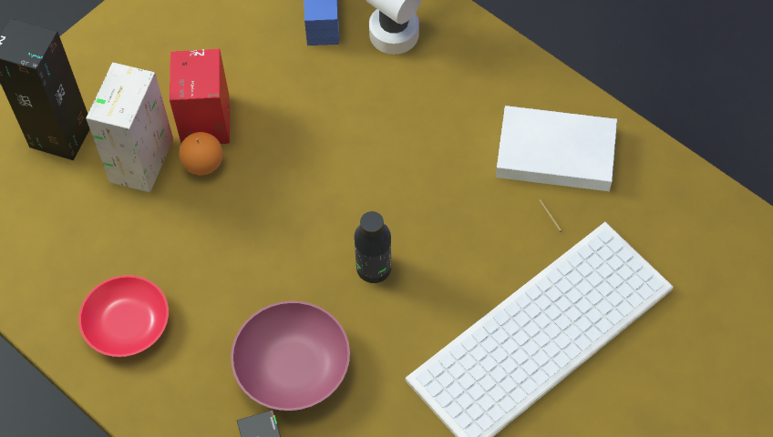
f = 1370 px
Find the real distance, not the image one, between the box located at (x=200, y=94) and the bowl located at (x=290, y=355). Report lengths in meters. Leave out the unit. -> 0.38
Along the viewing direction, how far away is the box located at (x=200, y=94) in meters? Leave out the unit. -> 1.86
depth of the keyboard located at (x=539, y=335)
Report lengths in meters. Leave out the unit. -> 1.79
